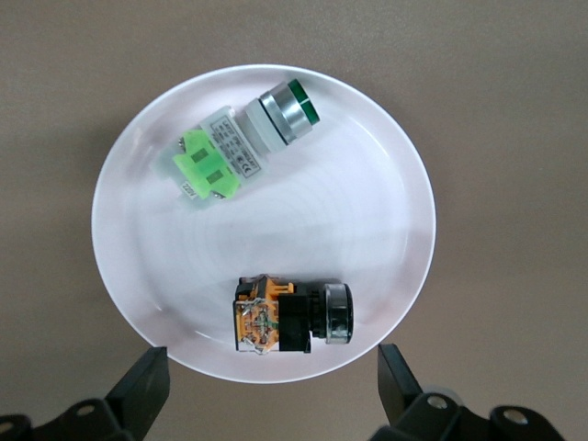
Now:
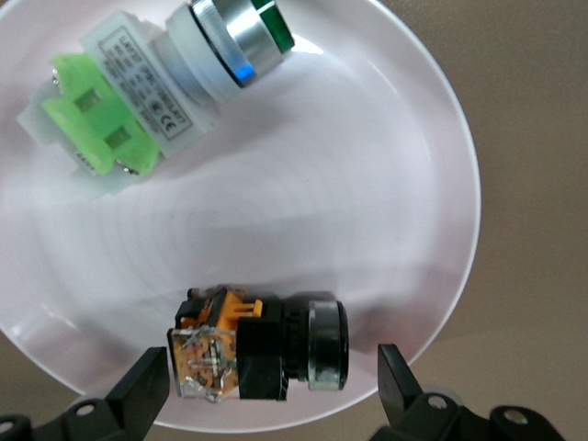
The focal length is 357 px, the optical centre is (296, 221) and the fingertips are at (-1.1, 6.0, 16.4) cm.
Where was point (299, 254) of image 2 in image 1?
[317, 251]
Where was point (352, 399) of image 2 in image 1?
[355, 354]
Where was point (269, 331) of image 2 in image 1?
[300, 302]
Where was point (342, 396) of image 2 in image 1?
[348, 350]
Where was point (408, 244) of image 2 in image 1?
[390, 243]
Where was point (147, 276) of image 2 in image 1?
[210, 268]
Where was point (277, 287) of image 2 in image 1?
[300, 275]
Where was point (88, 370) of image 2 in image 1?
[164, 334]
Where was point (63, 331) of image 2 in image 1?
[150, 307]
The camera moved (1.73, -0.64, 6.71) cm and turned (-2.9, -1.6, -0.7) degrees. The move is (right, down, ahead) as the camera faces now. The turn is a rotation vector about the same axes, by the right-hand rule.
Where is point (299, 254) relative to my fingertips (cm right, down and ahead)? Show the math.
Match in image 1: (317, 251)
Lens distortion: small
With the camera's turn undone = (317, 251) rotated by (2.9, 1.6, 0.7) degrees = (327, 233)
Disparity in x = 327 - 299 = 28 px
Pixels from centre = 327 - 296 = 31 px
Depth = (focal length * move right - pixels from centre * move ahead) / disparity = (357 * 1.73 - 31 * 6.71) / 28 = (617.61 - 208.01) / 28 = 409.6 / 28 = 14.6 cm
Right of the camera = (x - centre x) * depth / focal length = (299 - 296) * 14.6 / 357 = 0.1 cm
Down from the camera = (y - centre y) * depth / focal length = (254 - 221) * 14.6 / 357 = 1.3 cm
Offset = (right, down, depth) - fingertips = (0.1, 1.3, 14.6) - (-1.1, 6.0, 16.4) = (1.2, -4.7, -1.8) cm
Would the fingertips close on that exact spot? no
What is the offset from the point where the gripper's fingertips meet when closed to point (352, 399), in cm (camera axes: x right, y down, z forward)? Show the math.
Match in image 1: (355, 354)
Lens distortion: small
With the camera's turn undone = (355, 354) rotated by (2.9, 1.6, 0.7) degrees = (363, 335)
Disparity in y = 335 - 399 = -64 px
Pixels from centre = 335 - 221 = 114 px
Depth = (focal length * move down - pixels from centre * move ahead) / disparity = (357 * (-0.64) - 114 * 6.71) / (-64) = (-228.48 - 764.94) / (-64) = -993.42 / (-64) = 15.5 cm
Right of the camera = (x - centre x) * depth / focal length = (352 - 296) * 15.5 / 357 = 2.4 cm
Down from the camera = (y - centre y) * depth / focal length = (399 - 221) * 15.5 / 357 = 7.7 cm
Offset = (right, down, depth) - fingertips = (2.4, 7.7, 15.5) - (-1.1, 6.0, 16.4) = (3.5, 1.7, -0.9) cm
Would the fingertips close on that exact spot? maybe
